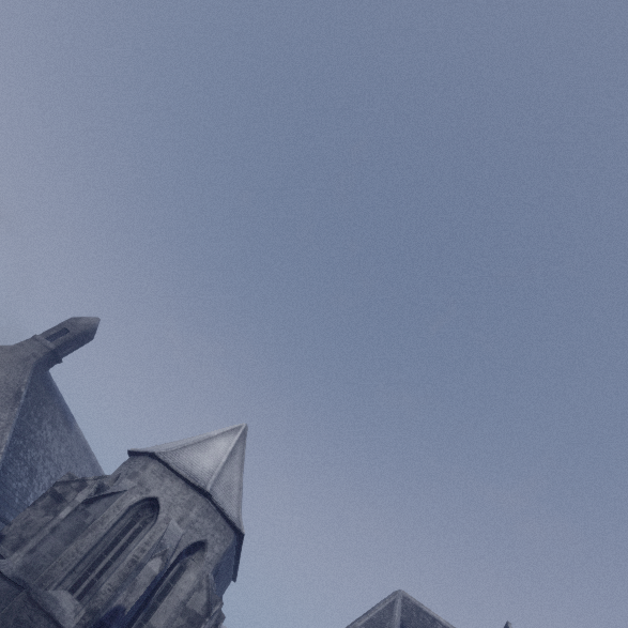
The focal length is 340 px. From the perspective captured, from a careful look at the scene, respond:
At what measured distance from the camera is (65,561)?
11.3 meters

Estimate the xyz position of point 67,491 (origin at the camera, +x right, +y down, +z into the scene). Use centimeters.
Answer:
(-1039, 758, 1414)

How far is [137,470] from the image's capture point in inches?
549

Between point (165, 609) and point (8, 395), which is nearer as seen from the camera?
point (165, 609)

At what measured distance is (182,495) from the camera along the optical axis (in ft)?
44.4

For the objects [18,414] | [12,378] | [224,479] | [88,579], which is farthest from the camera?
[12,378]

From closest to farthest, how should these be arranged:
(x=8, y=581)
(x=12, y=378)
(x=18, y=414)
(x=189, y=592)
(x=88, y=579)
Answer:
(x=8, y=581), (x=88, y=579), (x=189, y=592), (x=18, y=414), (x=12, y=378)

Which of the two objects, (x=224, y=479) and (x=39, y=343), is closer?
(x=224, y=479)

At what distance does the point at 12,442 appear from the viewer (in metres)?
17.5

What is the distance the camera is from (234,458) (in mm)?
16864

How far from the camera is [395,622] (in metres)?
17.3

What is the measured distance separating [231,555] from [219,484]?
424 centimetres

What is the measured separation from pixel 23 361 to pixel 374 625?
80.3 ft

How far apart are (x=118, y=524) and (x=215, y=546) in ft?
12.7

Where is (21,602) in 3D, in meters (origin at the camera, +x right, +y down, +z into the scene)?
(-9.07, 9.02, 10.28)

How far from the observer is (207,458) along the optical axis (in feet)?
51.1

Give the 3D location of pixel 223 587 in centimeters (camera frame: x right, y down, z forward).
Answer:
(-520, 1570, 1888)

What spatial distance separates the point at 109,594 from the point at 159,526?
89.0 inches

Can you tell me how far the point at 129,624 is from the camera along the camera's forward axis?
11.3 m

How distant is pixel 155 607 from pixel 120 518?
3.40 meters

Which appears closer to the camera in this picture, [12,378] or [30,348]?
[12,378]

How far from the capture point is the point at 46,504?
44.7 ft

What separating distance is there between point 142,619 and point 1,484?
410 inches
